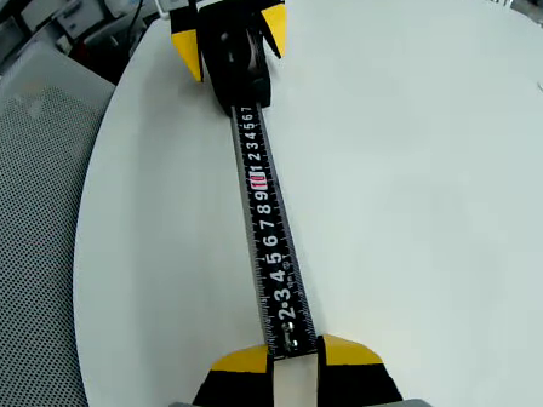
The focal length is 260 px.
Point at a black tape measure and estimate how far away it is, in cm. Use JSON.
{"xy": [287, 325], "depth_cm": 11.4}
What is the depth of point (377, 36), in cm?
23.4
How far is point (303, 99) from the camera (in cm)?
19.4
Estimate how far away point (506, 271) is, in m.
0.129
